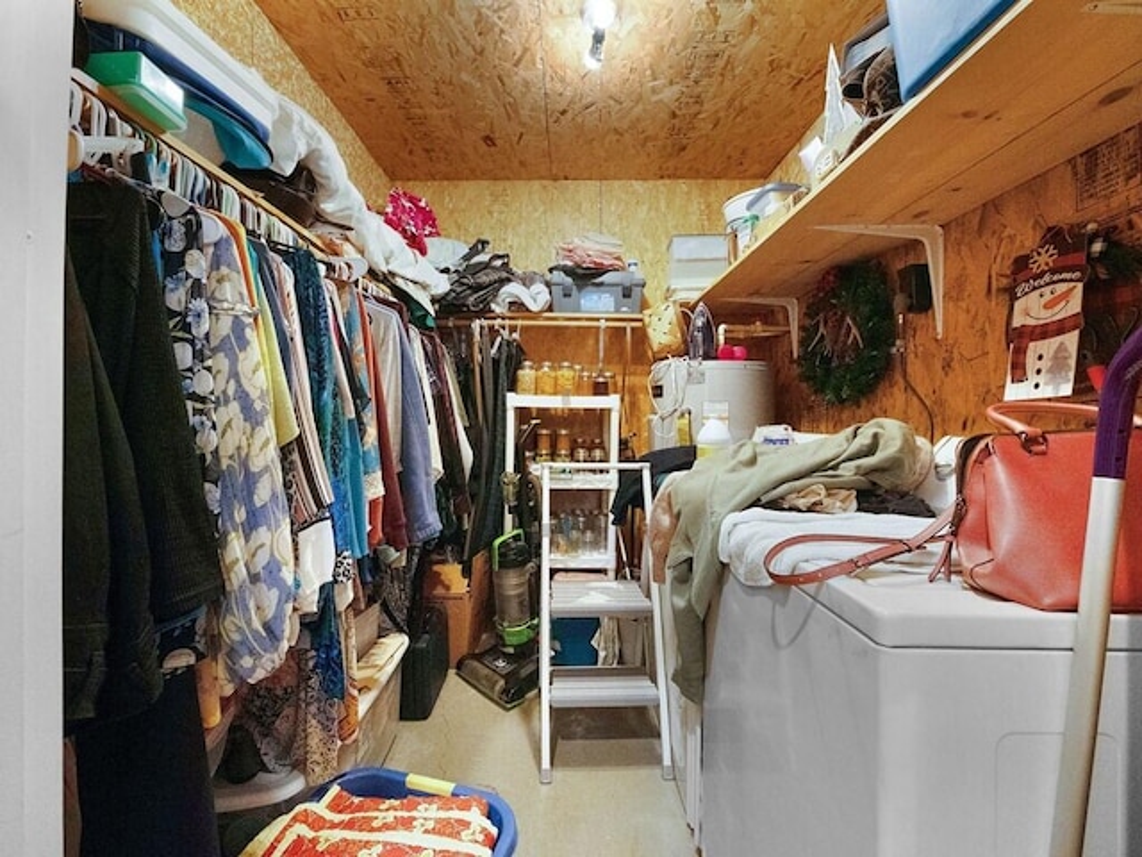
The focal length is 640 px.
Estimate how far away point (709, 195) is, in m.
3.087
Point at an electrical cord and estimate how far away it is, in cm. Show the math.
Position in the image: (903, 363)
Endpoints: (896, 293), (930, 440)
Size in pixels = √((930 − 896)² + (440 − 293)²) = 151 px
Physical size ≈ 39.1 cm
Depth = focal length × physical size ÷ size in pixels = 640 × 39.1 ÷ 151 = 165.7 cm
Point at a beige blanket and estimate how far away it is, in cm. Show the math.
Position in the image: (762, 486)
Endpoints: (670, 575), (887, 418)
Size in pixels = √((887 − 670)² + (575 − 418)²) = 268 px
Physical size ≈ 55.8 cm
Depth = focal length × physical size ÷ size in pixels = 640 × 55.8 ÷ 268 = 133.3 cm
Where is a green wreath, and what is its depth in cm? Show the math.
Position in the image: (848, 334)
Endpoints: (834, 404), (862, 263)
Size in pixels = √((862 − 834)² + (404 − 263)²) = 144 px
Physical size ≈ 42.2 cm
Depth = focal length × physical size ÷ size in pixels = 640 × 42.2 ÷ 144 = 187.6 cm
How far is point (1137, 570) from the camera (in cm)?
76.6
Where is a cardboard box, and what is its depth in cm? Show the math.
Position in the image: (463, 604)
Endpoints: (455, 665), (470, 561)
Size in pixels = √((470 − 455)² + (665 − 561)²) = 105 px
Physical size ≈ 42.2 cm
Depth = focal length × physical size ÷ size in pixels = 640 × 42.2 ÷ 105 = 257.2 cm
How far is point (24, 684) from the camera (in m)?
0.630
